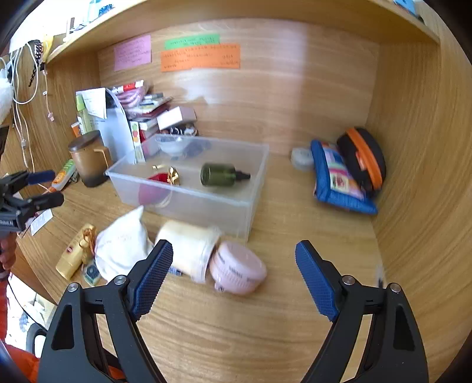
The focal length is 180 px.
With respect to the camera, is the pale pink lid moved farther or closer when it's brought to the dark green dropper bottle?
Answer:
Farther.
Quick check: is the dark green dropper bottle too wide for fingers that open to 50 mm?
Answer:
Nope.
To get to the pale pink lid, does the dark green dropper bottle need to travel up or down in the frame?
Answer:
Down.
